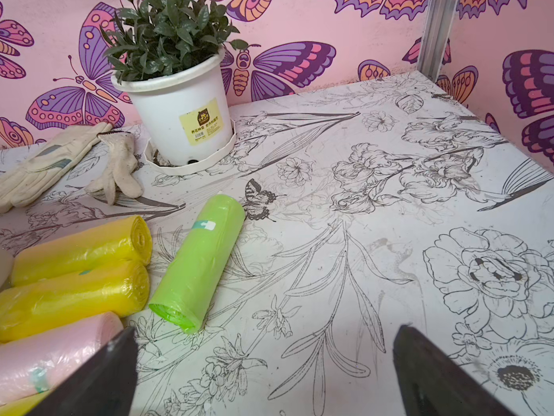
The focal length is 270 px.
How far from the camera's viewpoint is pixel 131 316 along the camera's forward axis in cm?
27.7

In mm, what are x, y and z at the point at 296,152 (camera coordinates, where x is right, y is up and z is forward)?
(30, 84, 425)

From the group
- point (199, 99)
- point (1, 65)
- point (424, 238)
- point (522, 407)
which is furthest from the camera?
point (1, 65)

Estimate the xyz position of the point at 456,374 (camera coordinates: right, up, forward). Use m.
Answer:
(0.047, -0.041, 0.075)

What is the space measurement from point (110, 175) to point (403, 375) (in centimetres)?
44.9

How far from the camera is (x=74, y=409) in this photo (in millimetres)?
67

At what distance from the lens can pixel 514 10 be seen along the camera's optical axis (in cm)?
39.1

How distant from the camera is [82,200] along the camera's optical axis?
41.8 centimetres

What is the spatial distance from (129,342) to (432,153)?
16.19 inches

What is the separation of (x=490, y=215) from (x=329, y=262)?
184 mm

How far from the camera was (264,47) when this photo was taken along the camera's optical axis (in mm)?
536

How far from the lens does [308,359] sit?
0.762ft

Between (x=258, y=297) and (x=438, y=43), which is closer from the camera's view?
(x=258, y=297)

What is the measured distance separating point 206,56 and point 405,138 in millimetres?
312

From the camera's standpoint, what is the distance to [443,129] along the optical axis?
416mm

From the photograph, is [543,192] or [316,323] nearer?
[316,323]

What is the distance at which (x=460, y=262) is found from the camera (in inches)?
10.70

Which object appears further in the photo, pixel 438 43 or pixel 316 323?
pixel 438 43

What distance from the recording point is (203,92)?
366 mm

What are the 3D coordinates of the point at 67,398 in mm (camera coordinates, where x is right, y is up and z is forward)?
(-52, -43, 66)

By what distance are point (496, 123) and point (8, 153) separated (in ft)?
3.19

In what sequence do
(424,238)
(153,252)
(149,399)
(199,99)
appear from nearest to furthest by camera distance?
(149,399), (424,238), (153,252), (199,99)

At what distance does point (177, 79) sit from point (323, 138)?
23.7 centimetres
